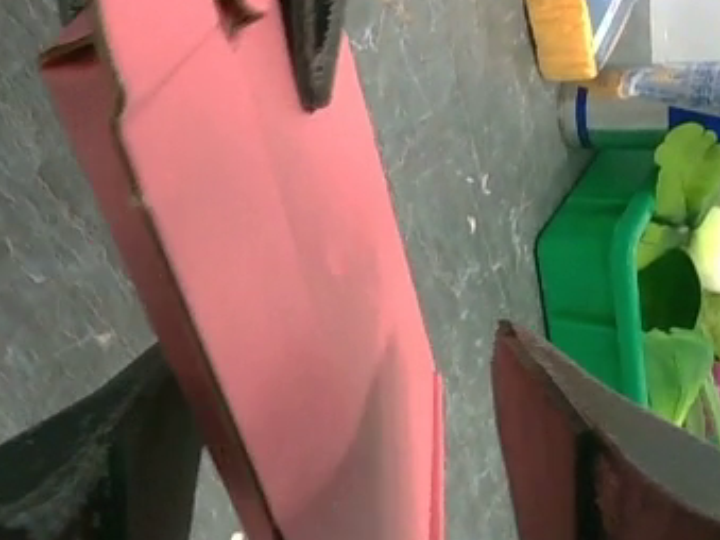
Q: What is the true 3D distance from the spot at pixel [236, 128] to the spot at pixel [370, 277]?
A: Approx. 6.7 centimeters
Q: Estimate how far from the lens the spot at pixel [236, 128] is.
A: Approx. 9.4 centimeters
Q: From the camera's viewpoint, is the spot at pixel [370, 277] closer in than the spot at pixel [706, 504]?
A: No
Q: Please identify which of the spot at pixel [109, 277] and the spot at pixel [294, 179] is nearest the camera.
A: The spot at pixel [294, 179]
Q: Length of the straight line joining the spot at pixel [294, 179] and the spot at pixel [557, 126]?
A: Approx. 42.3 centimeters
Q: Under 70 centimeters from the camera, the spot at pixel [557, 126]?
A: Yes
